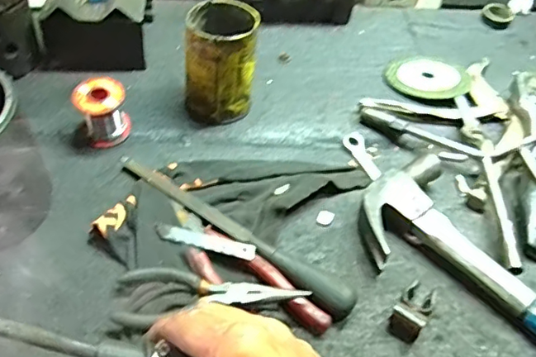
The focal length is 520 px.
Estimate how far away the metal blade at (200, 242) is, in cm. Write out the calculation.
Edges: (157, 229), (256, 254)
Physical span parallel to the image plane ≈ 8.9 cm
Span in the image = sqrt((256 - 157)^2 + (254 - 229)^2) = 102 px
Distance from the camera = focal length * physical span / span in the image = 520 * 8.9 / 102 = 45.4 cm
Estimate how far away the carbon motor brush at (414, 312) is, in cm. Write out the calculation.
Edges: (434, 290), (403, 342)
Physical span parallel to the image plane ≈ 4.8 cm
Span in the image = sqrt((434 - 403)^2 + (342 - 290)^2) = 61 px
Distance from the camera = focal length * physical span / span in the image = 520 * 4.8 / 61 = 40.9 cm
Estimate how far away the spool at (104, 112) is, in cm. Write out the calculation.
Edges: (91, 77), (117, 145)
Physical span parallel to the image plane ≈ 7.6 cm
Span in the image = sqrt((117 - 91)^2 + (145 - 77)^2) = 73 px
Distance from the camera = focal length * physical span / span in the image = 520 * 7.6 / 73 = 54.1 cm
